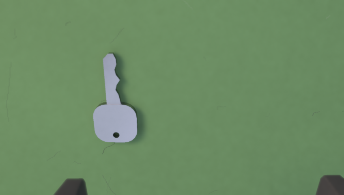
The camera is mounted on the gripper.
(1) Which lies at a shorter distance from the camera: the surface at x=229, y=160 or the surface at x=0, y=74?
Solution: The surface at x=0, y=74.
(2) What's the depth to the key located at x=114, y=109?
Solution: 16.6 cm.
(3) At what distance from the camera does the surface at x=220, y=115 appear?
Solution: 17.3 cm.
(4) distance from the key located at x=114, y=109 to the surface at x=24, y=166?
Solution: 7.7 cm.
